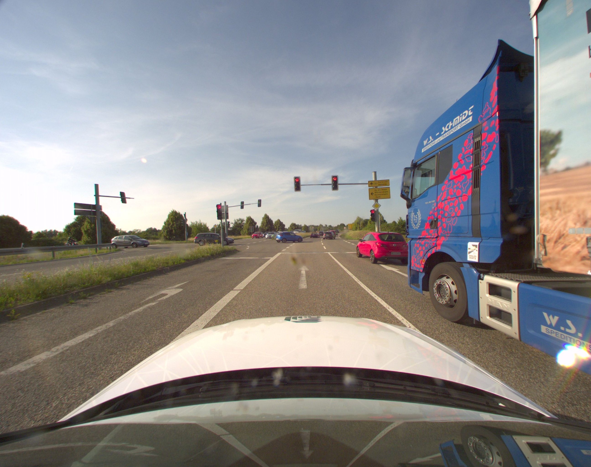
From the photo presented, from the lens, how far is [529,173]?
90.6 inches

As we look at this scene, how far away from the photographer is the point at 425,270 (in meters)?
4.54

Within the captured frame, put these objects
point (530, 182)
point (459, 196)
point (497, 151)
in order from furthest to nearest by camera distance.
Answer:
point (459, 196) > point (497, 151) > point (530, 182)

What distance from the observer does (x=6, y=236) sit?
42.8 metres

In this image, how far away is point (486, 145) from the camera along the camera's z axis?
293 cm

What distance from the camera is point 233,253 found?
51.7 feet

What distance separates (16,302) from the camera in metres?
4.44

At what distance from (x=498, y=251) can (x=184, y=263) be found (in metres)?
10.9

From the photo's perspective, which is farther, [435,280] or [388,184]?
[388,184]

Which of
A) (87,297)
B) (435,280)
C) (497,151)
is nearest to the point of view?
(497,151)

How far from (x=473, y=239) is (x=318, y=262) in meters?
7.89

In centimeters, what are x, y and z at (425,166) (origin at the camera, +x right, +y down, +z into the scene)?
(255, -130, 447)

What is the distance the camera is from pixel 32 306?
14.6ft

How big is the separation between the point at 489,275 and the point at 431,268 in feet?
4.81

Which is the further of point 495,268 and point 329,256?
point 329,256

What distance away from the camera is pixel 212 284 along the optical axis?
6558 mm

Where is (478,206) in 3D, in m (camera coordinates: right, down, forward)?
(2.47, -0.35, 3.06)

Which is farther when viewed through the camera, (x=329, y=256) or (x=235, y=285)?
(x=329, y=256)

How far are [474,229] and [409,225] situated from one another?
1870 millimetres

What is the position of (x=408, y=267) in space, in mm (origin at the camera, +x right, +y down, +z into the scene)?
(2449, 789, 4988)

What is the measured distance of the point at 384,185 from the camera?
20677mm

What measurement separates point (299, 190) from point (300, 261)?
12.0 metres

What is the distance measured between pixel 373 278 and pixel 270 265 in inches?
186
